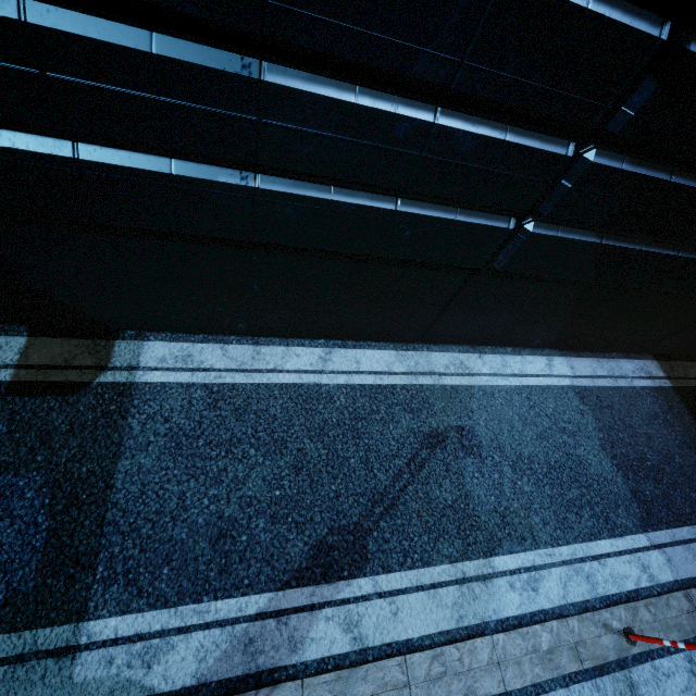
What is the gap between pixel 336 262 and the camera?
471 centimetres

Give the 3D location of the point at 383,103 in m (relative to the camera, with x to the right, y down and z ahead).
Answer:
(0.30, -2.06, 2.94)

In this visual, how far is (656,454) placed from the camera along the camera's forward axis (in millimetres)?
7035

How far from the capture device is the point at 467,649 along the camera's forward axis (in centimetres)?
442

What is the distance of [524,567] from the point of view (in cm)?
517

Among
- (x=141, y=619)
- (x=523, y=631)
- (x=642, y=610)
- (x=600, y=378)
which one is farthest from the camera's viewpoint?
(x=600, y=378)

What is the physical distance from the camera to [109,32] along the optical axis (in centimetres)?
237

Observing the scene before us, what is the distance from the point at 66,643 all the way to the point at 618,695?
674 centimetres

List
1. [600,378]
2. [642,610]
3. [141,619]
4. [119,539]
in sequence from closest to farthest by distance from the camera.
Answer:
[141,619], [119,539], [642,610], [600,378]

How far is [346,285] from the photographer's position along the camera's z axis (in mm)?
5137

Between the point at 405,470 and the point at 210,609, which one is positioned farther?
the point at 405,470

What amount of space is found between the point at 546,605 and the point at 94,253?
7635 mm

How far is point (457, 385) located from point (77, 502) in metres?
5.97

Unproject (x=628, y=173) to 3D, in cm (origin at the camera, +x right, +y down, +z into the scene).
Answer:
(305, -190, 379)

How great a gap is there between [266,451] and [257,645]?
2177 millimetres

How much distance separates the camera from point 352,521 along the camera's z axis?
16.0 feet

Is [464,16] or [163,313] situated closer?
[464,16]

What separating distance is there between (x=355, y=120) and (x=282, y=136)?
2.13 feet

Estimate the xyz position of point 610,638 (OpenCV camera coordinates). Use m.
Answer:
(3.73, 4.13, 4.94)

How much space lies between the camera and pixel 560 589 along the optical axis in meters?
5.14

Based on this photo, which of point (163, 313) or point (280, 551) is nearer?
point (280, 551)

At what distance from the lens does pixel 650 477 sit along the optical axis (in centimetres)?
668

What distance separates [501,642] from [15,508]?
6.21m
